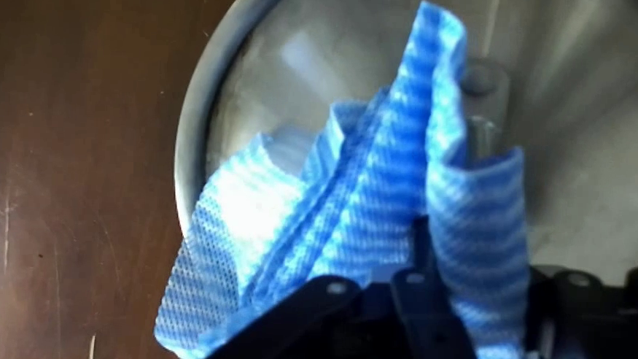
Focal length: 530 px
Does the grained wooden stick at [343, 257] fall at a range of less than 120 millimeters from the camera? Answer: not visible
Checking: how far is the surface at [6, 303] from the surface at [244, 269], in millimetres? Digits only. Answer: 212
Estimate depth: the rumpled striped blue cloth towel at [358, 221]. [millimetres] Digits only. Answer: 149
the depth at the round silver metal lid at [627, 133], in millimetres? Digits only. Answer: 175
